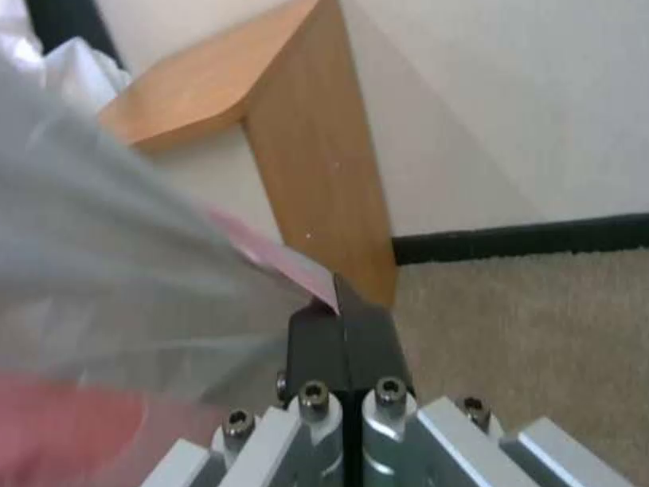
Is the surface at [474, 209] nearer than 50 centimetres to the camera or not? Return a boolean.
False
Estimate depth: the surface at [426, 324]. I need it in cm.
I'd say 72 centimetres.
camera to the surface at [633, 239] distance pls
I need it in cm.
That's 66 centimetres.
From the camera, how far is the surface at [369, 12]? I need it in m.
It's 0.62 metres away.
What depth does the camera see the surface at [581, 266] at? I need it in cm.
68 centimetres, roughly.
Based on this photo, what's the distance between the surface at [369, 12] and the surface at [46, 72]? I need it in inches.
Roughly 22 inches.
